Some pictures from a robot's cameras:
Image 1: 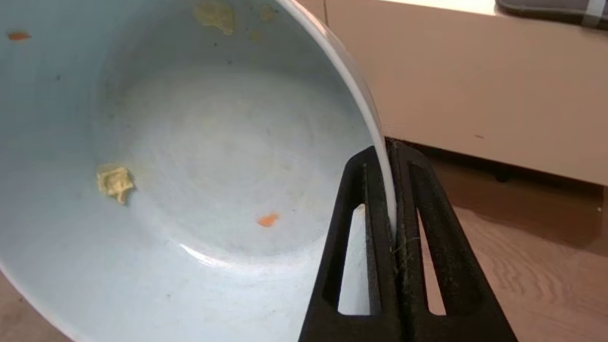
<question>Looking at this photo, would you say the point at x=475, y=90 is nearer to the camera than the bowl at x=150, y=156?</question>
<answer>Nope</answer>
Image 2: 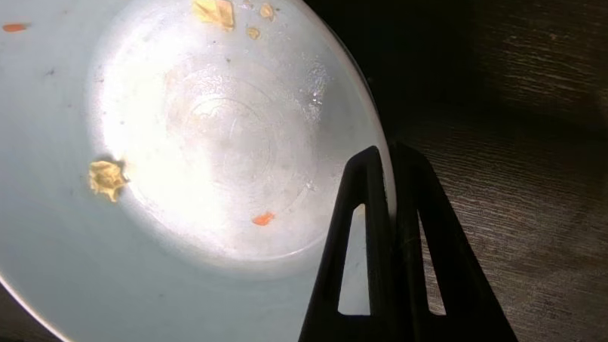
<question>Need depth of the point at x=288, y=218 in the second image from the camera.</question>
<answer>0.166 meters</answer>
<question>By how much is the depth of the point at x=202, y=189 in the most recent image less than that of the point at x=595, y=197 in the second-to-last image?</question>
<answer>0.784 meters</answer>
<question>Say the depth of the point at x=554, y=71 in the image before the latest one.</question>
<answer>0.725 meters</answer>
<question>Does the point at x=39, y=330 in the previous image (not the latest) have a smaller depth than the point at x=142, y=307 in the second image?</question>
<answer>Nope</answer>
